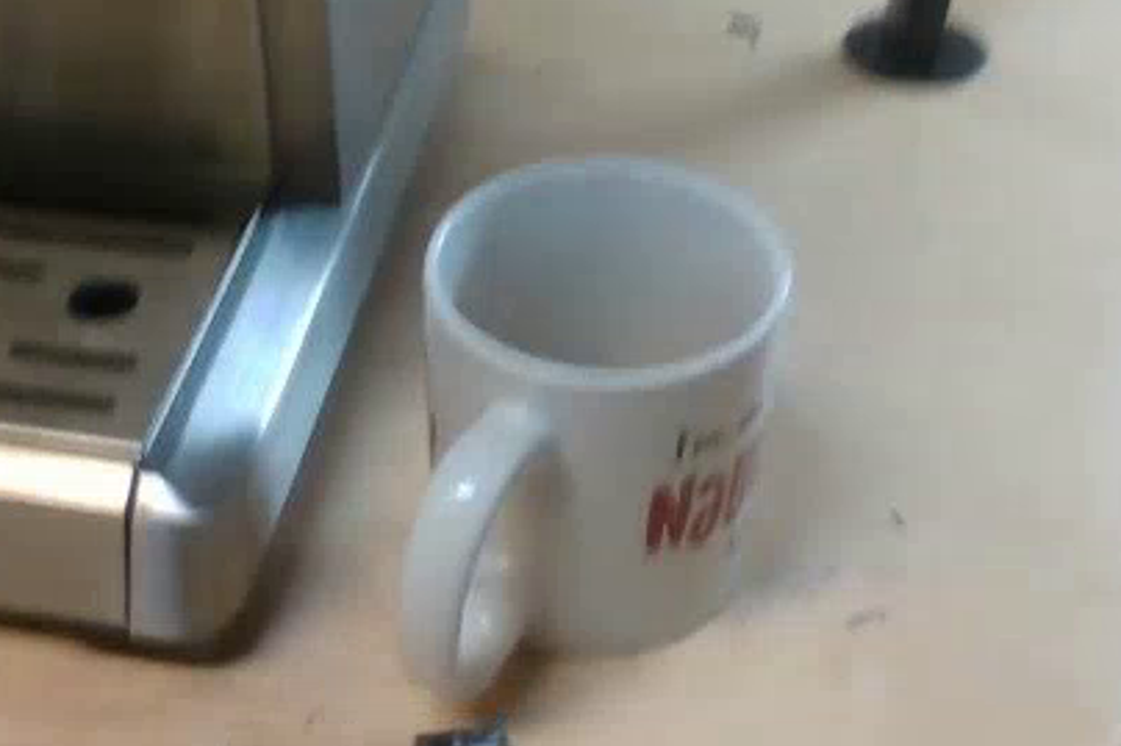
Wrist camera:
(1) What is the length of the white mug at pixel (606, 292) at its widest or tallest, whichever is longer?
Solution: I'd say 11.8 centimeters.
(2) Need the farther of the black post at pixel (908, 42) and the white handle at pixel (481, 630) from the camera.
Solution: Looks like the black post.
(3) Before the grasp: does the white mug at pixel (606, 292) fit within a 4.7 centimeters grip aperture?
Solution: No.
(4) What depth does the camera see the white mug at pixel (606, 292) at?
Solution: That's 42.4 centimeters.
